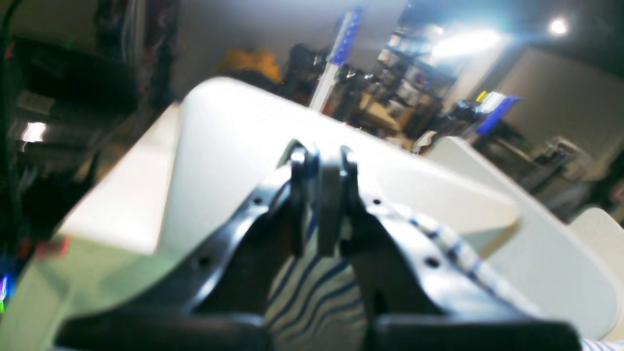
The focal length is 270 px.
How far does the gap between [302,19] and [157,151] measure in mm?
786

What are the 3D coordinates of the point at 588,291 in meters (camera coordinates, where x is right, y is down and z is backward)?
(0.530, 0.221, -0.505)

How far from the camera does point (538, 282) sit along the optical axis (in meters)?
0.579

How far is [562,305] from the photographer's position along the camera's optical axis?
534 mm

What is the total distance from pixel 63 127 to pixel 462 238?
39.37 inches

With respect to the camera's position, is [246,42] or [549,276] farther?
[246,42]

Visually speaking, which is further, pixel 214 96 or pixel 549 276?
pixel 549 276

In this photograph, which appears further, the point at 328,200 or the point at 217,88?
the point at 217,88

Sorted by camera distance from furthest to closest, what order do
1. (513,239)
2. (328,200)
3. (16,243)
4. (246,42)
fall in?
(246,42) → (513,239) → (16,243) → (328,200)

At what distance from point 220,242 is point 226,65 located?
128.5cm

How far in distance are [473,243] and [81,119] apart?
41.06 inches

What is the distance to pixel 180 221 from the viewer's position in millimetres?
519

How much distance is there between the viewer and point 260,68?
1.201 meters

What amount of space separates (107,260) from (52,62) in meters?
0.520

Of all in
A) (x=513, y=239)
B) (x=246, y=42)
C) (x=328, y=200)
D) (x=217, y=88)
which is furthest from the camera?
(x=246, y=42)

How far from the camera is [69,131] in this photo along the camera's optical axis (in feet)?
2.071

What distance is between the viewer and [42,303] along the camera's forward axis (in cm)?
46.9

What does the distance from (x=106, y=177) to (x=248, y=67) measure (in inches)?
28.88

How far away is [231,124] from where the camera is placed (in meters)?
0.408

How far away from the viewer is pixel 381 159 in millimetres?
485

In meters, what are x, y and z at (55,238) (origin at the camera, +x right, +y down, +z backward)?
(-0.557, 0.127, -0.555)

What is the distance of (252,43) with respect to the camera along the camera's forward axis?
3.759ft

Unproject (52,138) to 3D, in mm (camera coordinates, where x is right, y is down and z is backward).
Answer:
(-607, -92, -597)
